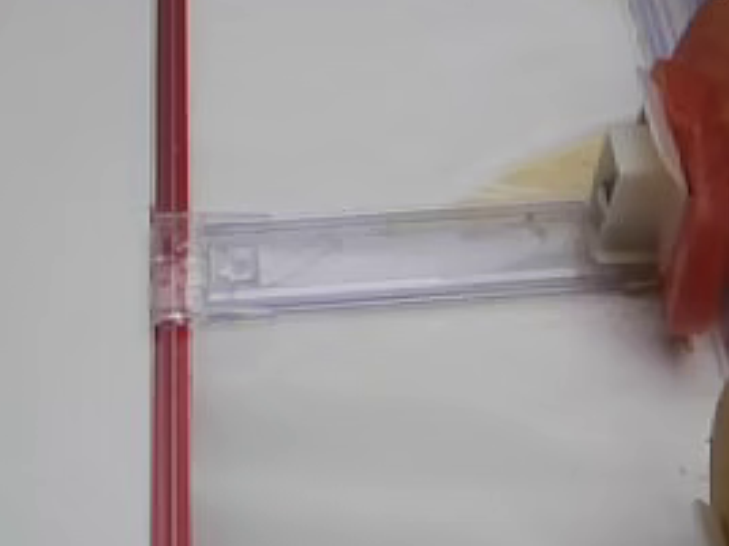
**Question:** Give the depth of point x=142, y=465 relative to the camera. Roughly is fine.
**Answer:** Around 14 inches.

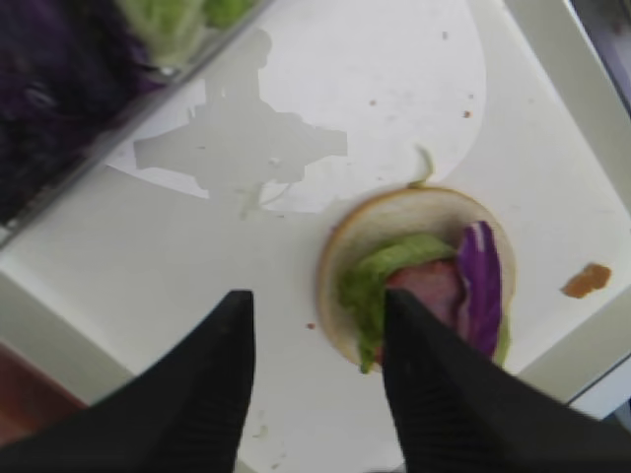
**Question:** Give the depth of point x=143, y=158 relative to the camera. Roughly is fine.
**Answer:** Around 8 inches.

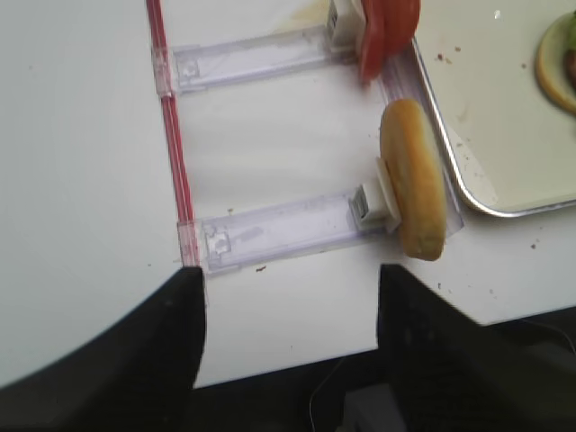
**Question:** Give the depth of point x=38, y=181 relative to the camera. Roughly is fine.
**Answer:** Around 12 inches.

